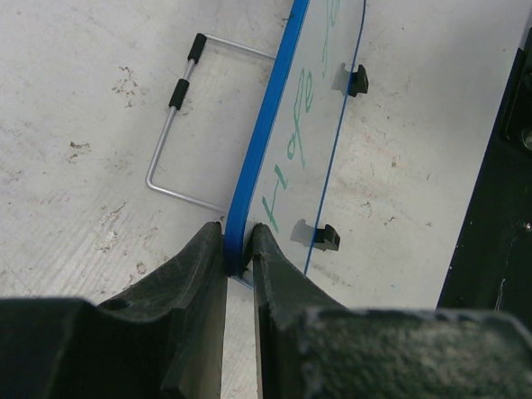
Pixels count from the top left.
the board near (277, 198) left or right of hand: right
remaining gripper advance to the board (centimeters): 1.8
